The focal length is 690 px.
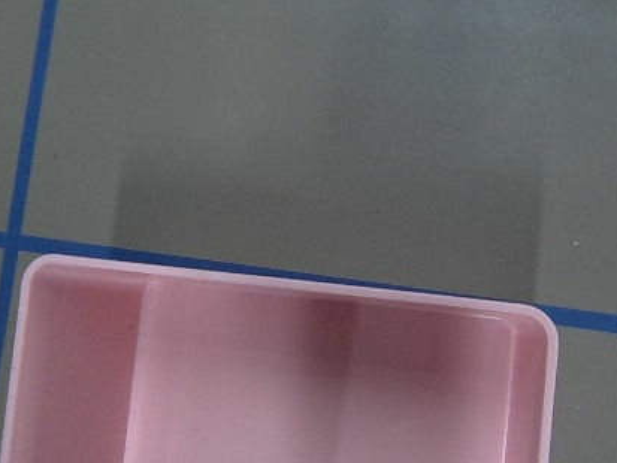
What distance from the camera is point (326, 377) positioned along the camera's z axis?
0.403m

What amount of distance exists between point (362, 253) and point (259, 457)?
0.440 feet

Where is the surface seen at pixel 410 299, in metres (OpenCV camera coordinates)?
(0.044, 0.029, 0.295)

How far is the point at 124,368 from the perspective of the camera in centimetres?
42.1

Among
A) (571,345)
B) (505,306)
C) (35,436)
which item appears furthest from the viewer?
(571,345)

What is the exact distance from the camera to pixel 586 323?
0.374 metres

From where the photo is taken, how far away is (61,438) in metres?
0.371

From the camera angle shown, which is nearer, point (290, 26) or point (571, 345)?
point (571, 345)

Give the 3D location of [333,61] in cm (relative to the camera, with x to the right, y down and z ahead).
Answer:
(1.5, -10.2, 41.7)

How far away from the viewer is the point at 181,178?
0.434 meters

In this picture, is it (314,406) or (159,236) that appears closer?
(314,406)

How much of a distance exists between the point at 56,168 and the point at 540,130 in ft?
0.985

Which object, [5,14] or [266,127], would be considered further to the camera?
[5,14]

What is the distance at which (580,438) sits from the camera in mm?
370

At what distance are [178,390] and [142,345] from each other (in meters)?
0.035

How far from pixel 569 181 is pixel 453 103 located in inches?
3.17

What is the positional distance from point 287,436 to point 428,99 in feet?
0.703

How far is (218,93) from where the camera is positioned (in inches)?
17.02

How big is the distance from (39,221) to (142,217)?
70mm

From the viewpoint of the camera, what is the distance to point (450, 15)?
403 mm

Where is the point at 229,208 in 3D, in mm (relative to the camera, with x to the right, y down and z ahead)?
(-48, -14, 426)

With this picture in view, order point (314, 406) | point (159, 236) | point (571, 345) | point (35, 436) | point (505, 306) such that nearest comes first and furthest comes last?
point (505, 306), point (35, 436), point (571, 345), point (314, 406), point (159, 236)

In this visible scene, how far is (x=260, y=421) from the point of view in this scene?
16.11 inches
